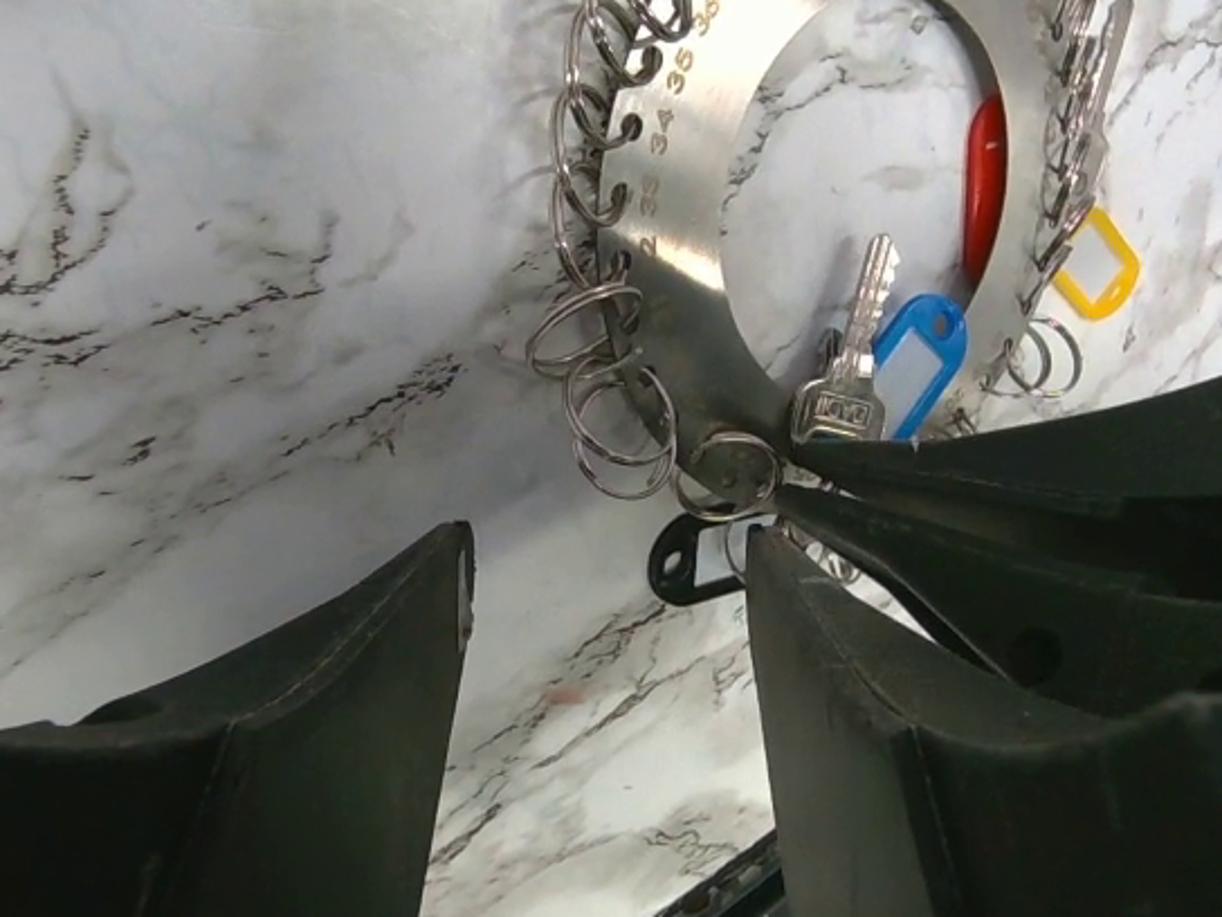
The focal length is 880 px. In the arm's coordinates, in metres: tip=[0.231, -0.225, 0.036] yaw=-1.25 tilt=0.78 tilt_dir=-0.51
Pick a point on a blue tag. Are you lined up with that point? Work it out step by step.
Blue tag: pixel (919, 351)
Spot straight below the gripper: (534, 495)
Error right in the picture ~ 0.095 m
Error up in the picture ~ 0.015 m
Picture right, in the arm's axes = (cos(yaw), sin(yaw)) = (cos(-1.25), sin(-1.25)) = (0.315, -0.949)
Picture up, in the arm's axes = (-sin(yaw), cos(yaw)) = (0.949, 0.315)
Move = error right * picture right + error up * picture up = 0.095 * (0.315, -0.949) + 0.015 * (0.949, 0.315) = (0.044, -0.085) m
New position = tip + move = (0.231, -0.225) + (0.044, -0.085) = (0.275, -0.310) m
Length of the move = sqrt(0.044**2 + (-0.085)**2) = 0.096 m
Lined up (within 0.02 m)? 0.096 >= 0.02, so no
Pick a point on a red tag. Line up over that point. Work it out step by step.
Red tag: pixel (985, 194)
Spot straight below the gripper: (534, 495)
Error right in the picture ~ 0.123 m
Error up in the picture ~ 0.048 m
Picture right, in the arm's axes = (cos(yaw), sin(yaw)) = (cos(-1.25), sin(-1.25)) = (0.315, -0.949)
Picture up, in the arm's axes = (-sin(yaw), cos(yaw)) = (0.949, 0.315)
Move = error right * picture right + error up * picture up = 0.123 * (0.315, -0.949) + 0.048 * (0.949, 0.315) = (0.084, -0.102) m
New position = tip + move = (0.231, -0.225) + (0.084, -0.102) = (0.315, -0.327) m
Length of the move = sqrt(0.084**2 + (-0.102)**2) = 0.132 m
Already lined up (within 0.02 m)? 0.132 >= 0.02, so no
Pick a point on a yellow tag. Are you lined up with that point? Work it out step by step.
Yellow tag: pixel (1099, 246)
Spot straight below the gripper: (534, 495)
Error right in the picture ~ 0.190 m
Error up in the picture ~ 0.029 m
Picture right, in the arm's axes = (cos(yaw), sin(yaw)) = (cos(-1.25), sin(-1.25)) = (0.315, -0.949)
Picture up, in the arm's axes = (-sin(yaw), cos(yaw)) = (0.949, 0.315)
Move = error right * picture right + error up * picture up = 0.190 * (0.315, -0.949) + 0.029 * (0.949, 0.315) = (0.087, -0.171) m
New position = tip + move = (0.231, -0.225) + (0.087, -0.171) = (0.318, -0.396) m
Length of the move = sqrt(0.087**2 + (-0.171)**2) = 0.192 m
Lined up (within 0.02 m)? 0.192 >= 0.02, so no
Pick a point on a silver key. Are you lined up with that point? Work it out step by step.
Silver key: pixel (841, 407)
Spot straight below the gripper: (534, 495)
Error right in the picture ~ 0.071 m
Error up in the picture ~ 0.006 m
Picture right, in the arm's axes = (cos(yaw), sin(yaw)) = (cos(-1.25), sin(-1.25)) = (0.315, -0.949)
Picture up, in the arm's axes = (-sin(yaw), cos(yaw)) = (0.949, 0.315)
Move = error right * picture right + error up * picture up = 0.071 * (0.315, -0.949) + 0.006 * (0.949, 0.315) = (0.028, -0.065) m
New position = tip + move = (0.231, -0.225) + (0.028, -0.065) = (0.259, -0.290) m
Length of the move = sqrt(0.028**2 + (-0.065)**2) = 0.071 m
Lined up (within 0.02 m)? 0.071 >= 0.02, so no
